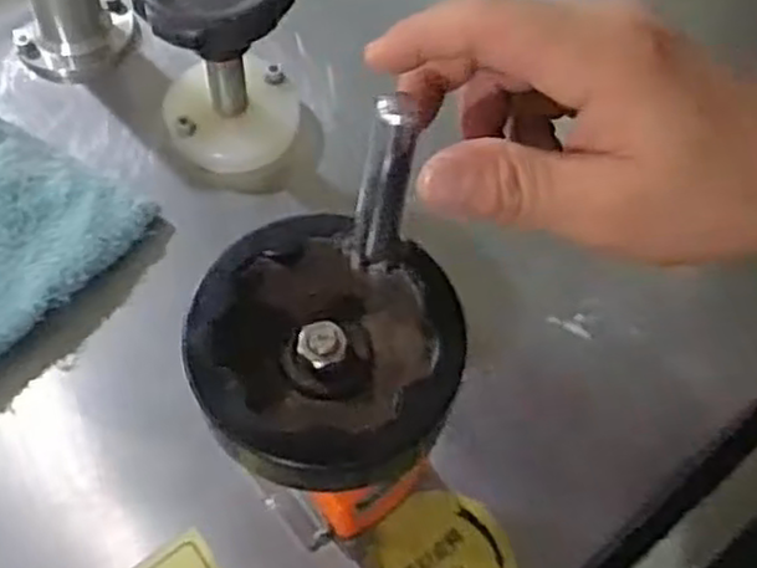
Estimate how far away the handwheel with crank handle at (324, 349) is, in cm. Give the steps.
Endpoints: (183, 364), (419, 131)
True span ≈ 10.8 cm
Span in the image = sqrt((419 - 183)^2 + (364 - 131)^2) = 332 px
Focal length ≈ 880 px
Depth = focal length * true span / span in the image = 880 * 10.8 / 332 = 28.6 cm
